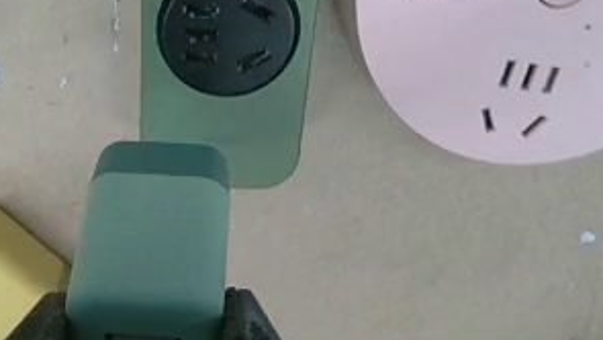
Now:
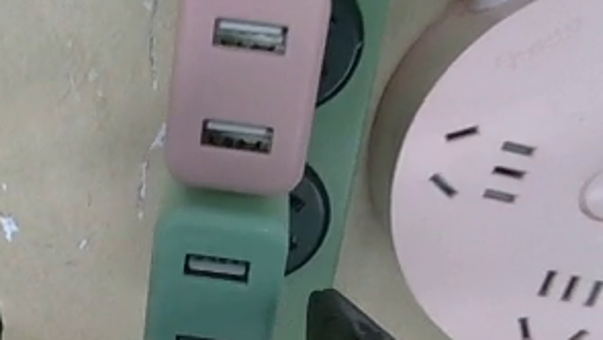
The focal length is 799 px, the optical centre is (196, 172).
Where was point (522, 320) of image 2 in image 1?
[485, 111]
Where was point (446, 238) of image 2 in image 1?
[410, 37]
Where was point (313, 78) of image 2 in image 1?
out of view
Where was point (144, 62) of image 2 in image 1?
out of view
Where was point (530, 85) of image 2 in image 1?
out of view
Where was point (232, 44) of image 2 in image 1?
out of view
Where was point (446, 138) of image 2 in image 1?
out of view
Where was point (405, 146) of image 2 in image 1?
out of view
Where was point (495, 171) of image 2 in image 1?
out of view
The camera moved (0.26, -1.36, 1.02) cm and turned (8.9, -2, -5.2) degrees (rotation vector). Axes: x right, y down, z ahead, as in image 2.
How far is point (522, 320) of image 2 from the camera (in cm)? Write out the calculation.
In image 1: (485, 111)
Lens distortion: small
Without the rotation = (485, 111) rotated by (-8.9, 2, 5.2) degrees = (517, 263)
Parallax in y = 263 − 320 = -57 px
Pixels from centre = 263 − 172 = 91 px
Depth = (focal length × move down − pixels from centre × move ahead) / parallax = (799 × (-1.36) − 91 × 1.02) / (-57) = (-1086.64 − 92.82) / (-57) = -1179.46 / (-57) = 20.7 cm
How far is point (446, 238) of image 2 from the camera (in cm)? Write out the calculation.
In image 1: (410, 37)
Lens distortion: small
Without the rotation = (410, 37) rotated by (-8.9, 2, 5.2) degrees = (443, 183)
Parallax in y = 183 − 238 = -55 px
Pixels from centre = 183 − 172 = 11 px
Depth = (focal length × move down − pixels from centre × move ahead) / parallax = (799 × (-1.36) − 11 × 1.02) / (-55) = (-1086.64 − 11.22) / (-55) = -1097.86 / (-55) = 20.0 cm
